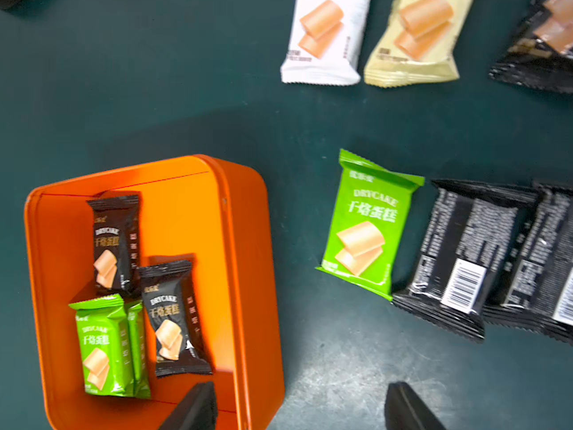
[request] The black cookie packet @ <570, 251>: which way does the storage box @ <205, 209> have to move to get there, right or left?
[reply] Right
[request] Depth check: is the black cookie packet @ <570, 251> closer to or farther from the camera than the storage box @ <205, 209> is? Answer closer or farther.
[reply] Closer
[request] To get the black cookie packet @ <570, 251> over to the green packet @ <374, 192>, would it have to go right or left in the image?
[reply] Left
